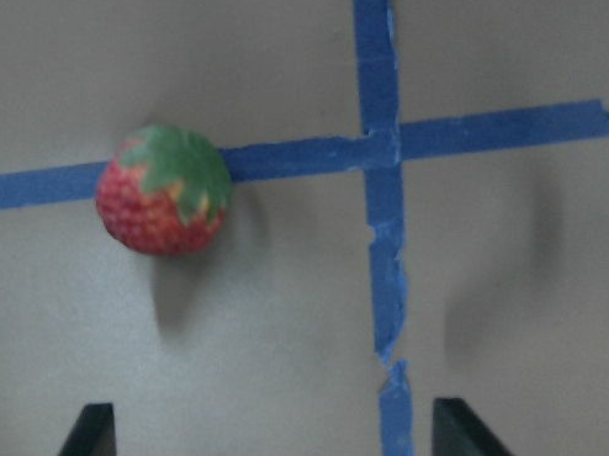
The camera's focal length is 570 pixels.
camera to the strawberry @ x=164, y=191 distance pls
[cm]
I'd say 13.8 cm.
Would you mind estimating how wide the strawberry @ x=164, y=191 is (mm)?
Something like 32 mm.
